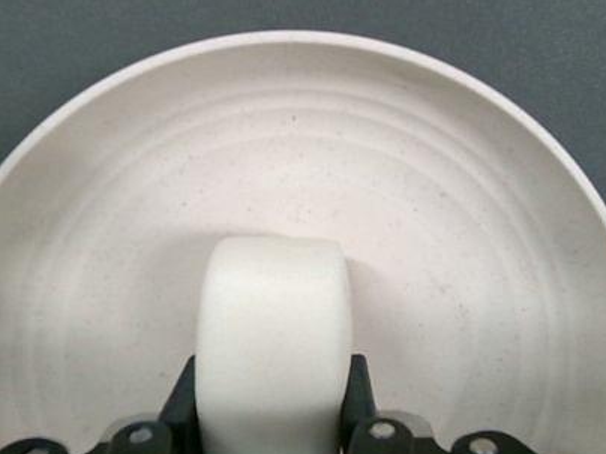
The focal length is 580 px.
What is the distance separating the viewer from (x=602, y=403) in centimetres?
17.2

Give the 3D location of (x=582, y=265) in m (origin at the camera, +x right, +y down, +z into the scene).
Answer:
(0.080, 0.011, 0.165)

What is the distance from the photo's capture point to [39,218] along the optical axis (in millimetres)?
164

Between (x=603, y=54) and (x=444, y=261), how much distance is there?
0.08 metres

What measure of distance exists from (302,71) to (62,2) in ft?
0.25

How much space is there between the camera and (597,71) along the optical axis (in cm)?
17.3

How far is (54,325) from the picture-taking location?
6.85 inches

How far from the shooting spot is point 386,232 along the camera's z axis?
17.5cm

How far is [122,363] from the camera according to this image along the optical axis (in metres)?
0.18

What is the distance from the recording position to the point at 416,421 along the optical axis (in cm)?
15.7

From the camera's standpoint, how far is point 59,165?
15.8cm

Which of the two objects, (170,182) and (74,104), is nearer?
(74,104)

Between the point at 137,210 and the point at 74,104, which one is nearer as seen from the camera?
the point at 74,104

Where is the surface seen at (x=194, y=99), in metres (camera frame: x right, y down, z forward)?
(-0.030, -0.035, 0.159)

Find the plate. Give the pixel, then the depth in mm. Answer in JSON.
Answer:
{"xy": [461, 204], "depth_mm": 171}

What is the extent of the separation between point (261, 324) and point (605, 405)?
108mm

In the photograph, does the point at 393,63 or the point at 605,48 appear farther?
the point at 605,48

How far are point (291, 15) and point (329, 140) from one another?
3.9cm

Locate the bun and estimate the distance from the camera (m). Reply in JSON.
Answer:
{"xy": [275, 352], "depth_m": 0.137}
